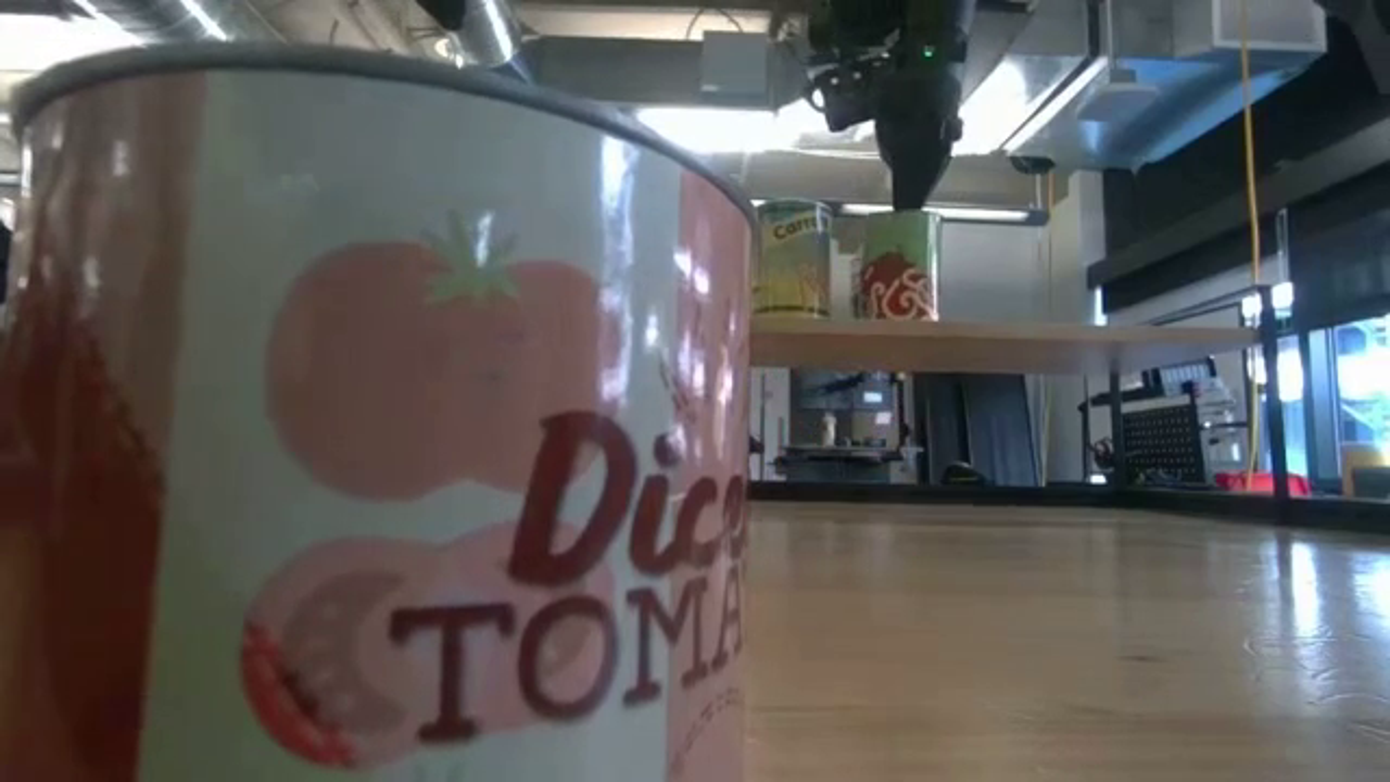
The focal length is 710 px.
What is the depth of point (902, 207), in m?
0.577
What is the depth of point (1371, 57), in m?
0.435
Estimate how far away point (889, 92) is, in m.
0.499
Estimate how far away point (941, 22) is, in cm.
54.6
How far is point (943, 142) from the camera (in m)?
0.544
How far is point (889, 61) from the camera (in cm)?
56.1
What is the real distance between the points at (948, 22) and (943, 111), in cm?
7.4
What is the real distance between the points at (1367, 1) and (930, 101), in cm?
24.7
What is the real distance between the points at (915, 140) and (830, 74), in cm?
8.5
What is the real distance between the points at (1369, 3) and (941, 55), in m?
0.247
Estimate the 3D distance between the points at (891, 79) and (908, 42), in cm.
8.7
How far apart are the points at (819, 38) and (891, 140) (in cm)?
13.2
